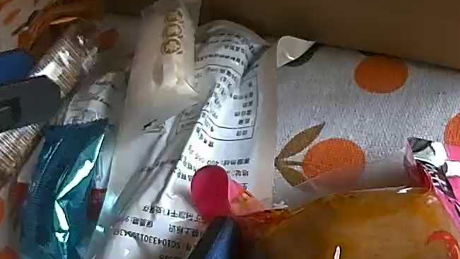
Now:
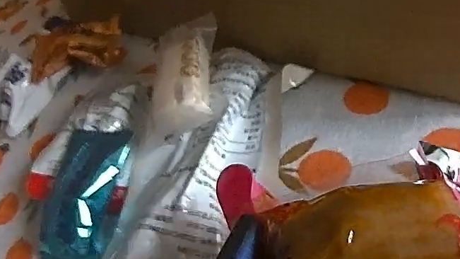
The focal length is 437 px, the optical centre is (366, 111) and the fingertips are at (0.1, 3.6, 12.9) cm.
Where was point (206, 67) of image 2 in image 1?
[190, 43]
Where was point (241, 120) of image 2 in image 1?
[231, 102]
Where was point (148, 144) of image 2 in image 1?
[126, 134]
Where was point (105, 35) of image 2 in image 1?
[84, 0]
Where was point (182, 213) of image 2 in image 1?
[163, 215]
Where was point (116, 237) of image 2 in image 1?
[94, 242]
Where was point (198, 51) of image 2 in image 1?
[181, 24]
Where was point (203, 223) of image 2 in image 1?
[187, 226]
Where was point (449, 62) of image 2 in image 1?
out of view
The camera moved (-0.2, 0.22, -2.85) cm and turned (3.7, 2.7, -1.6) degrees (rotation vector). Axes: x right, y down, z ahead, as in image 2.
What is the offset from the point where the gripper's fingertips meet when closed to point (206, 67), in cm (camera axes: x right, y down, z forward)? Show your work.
Match in image 1: (190, 43)
Lens distortion: significant, but it mostly cancels in the depth
Corrected for the turn = (190, 43) rotated by (-3.7, -2.7, 1.6) degrees = (169, 65)
Shift in x = 169 - 206 = -37 px
Pixels from centre = 169 - 366 = -197 px
Depth = (focal length · move right - pixels from centre · move ahead) / shift = (437 · (-0.2) - (-197) · (-2.85)) / (-37) = (-87.4 - 561.45) / (-37) = -648.85 / (-37) = 17.5 cm
Right of the camera ≈ -6.8 cm
Down from the camera ≈ -1.8 cm
From the fingertips = (right, down, depth) - fingertips = (-6.8, -1.8, 17.5) - (0.1, 3.6, 12.9) = (-6.9, -5.4, 4.6) cm
Would the fingertips close on that exact spot? no
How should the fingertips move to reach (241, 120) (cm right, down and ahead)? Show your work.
Match in image 1: (231, 102)
Lens distortion: small
Corrected for the turn = (231, 102) rotated by (-3.7, -2.7, 1.6) degrees = (208, 126)
Shift in x = 208 - 241 = -33 px
Pixels from centre = 208 - 366 = -158 px
Depth = (focal length · move right - pixels from centre · move ahead) / shift = (437 · (-0.2) - (-158) · (-2.85)) / (-33) = (-87.4 - 450.3) / (-33) = -537.7 / (-33) = 16.3 cm
Right of the camera ≈ -4.8 cm
Down from the camera ≈ 0.4 cm
From the fingertips = (right, down, depth) - fingertips = (-4.8, 0.4, 16.3) - (0.1, 3.6, 12.9) = (-4.9, -3.2, 3.4) cm
Would the fingertips close on that exact spot? no
